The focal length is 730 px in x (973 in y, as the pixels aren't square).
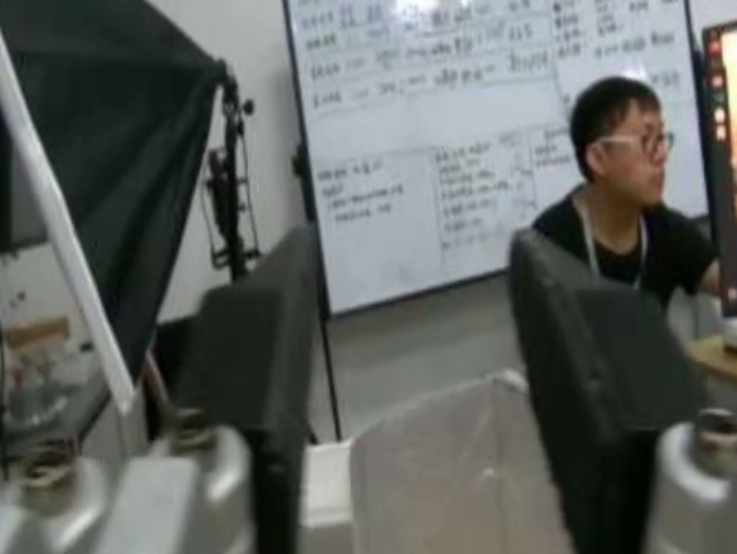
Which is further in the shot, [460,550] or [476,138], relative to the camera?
[476,138]

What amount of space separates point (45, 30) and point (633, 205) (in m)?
1.339

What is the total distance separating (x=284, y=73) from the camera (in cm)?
251.8

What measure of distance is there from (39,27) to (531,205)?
186.8 cm

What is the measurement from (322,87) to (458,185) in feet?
1.775

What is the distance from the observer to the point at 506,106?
101.28 inches

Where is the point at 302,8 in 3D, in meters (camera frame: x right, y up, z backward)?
(-0.226, 0.672, -2.410)

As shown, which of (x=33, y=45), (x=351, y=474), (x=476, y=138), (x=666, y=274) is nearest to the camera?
(x=351, y=474)

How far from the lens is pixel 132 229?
1.219 meters

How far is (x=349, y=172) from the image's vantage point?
8.113 ft

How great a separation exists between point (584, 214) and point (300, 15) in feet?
3.595

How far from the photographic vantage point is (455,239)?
2.568 metres

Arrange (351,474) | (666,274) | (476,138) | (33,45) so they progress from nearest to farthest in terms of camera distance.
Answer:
(351,474), (33,45), (666,274), (476,138)

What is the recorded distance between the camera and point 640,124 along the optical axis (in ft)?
5.467

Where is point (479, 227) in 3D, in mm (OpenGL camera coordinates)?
(390, 128, -2583)

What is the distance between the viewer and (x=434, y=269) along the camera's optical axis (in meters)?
2.561

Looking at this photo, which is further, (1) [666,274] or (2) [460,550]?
(1) [666,274]

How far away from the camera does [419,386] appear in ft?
9.115

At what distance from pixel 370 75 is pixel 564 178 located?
2.515 ft

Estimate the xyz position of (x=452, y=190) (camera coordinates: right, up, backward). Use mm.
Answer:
(292, 225, -2553)

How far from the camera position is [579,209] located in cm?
186.3

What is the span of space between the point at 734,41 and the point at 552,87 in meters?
1.540
